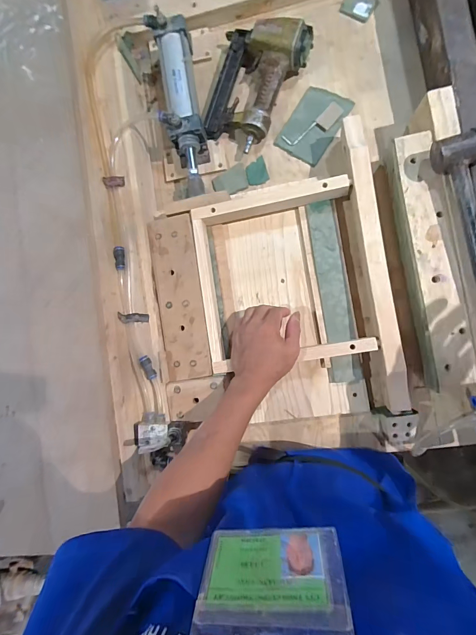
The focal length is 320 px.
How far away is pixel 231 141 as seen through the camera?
0.632 m

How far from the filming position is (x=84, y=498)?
0.476 metres

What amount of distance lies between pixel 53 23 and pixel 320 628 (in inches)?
31.71

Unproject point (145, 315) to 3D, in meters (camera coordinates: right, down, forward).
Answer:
(-0.157, -0.003, 0.552)

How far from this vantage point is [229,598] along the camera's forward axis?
22.1 centimetres

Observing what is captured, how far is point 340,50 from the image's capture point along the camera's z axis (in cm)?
61.0

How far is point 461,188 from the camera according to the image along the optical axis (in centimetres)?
46.8

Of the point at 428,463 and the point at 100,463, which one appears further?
the point at 428,463

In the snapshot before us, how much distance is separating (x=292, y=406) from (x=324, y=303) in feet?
0.630

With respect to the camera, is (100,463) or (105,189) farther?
(105,189)

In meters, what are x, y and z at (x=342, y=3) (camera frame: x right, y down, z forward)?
(0.196, -0.588, 0.606)

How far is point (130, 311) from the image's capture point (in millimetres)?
555

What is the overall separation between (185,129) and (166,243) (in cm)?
20.1

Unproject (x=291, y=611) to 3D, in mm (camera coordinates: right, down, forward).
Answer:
(34, 189, 208)

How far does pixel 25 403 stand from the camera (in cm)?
49.1

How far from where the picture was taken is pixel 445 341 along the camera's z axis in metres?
0.499

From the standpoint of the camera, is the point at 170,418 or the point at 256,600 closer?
the point at 256,600

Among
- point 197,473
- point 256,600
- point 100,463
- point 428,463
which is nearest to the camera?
point 256,600

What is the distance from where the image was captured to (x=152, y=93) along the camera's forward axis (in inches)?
26.09

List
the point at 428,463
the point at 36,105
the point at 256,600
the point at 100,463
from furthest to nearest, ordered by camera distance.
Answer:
1. the point at 428,463
2. the point at 36,105
3. the point at 100,463
4. the point at 256,600

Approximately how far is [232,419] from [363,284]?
0.339 meters

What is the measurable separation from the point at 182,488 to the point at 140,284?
32.9 centimetres

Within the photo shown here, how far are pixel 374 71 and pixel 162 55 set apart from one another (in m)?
0.391
